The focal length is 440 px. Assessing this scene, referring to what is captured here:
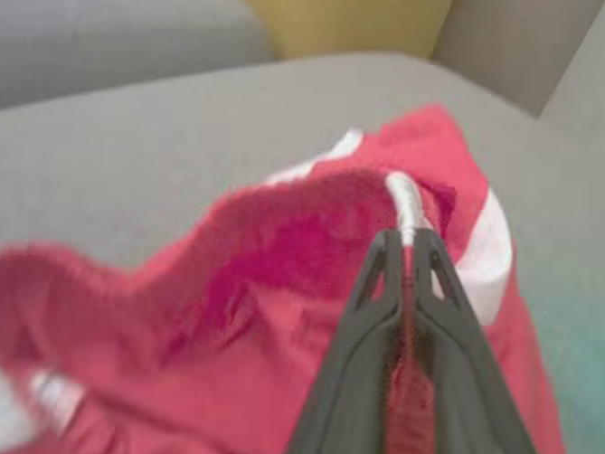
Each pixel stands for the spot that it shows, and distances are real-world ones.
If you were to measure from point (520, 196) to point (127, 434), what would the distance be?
0.327m

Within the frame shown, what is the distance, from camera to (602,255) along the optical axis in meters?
0.319

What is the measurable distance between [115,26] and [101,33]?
0.054 ft

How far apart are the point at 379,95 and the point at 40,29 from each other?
322mm

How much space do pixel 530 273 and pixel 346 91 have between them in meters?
0.245

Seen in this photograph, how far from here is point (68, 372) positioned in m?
0.170

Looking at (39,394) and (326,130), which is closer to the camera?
(39,394)

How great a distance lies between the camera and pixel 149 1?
21.09 inches

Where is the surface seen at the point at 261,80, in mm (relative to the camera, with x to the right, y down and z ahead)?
(-35, -130, 403)

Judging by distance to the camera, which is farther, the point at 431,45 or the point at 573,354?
the point at 431,45

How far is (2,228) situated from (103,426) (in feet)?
0.363

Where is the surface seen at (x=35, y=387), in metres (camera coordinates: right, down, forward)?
(-0.085, 0.052, 0.166)

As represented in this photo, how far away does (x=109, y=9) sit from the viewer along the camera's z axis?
50.2cm

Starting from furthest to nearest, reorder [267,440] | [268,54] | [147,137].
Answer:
[268,54] → [147,137] → [267,440]

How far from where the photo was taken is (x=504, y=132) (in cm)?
45.8

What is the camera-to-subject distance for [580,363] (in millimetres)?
233

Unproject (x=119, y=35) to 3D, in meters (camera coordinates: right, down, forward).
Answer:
(-0.188, -0.201, 0.501)

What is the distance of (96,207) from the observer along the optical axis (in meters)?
0.241

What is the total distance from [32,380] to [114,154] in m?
0.145

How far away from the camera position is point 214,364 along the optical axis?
17.2 centimetres

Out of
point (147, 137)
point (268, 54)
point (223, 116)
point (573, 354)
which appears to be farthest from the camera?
point (268, 54)

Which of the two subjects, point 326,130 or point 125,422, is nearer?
point 125,422

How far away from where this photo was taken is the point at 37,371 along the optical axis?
17.0cm
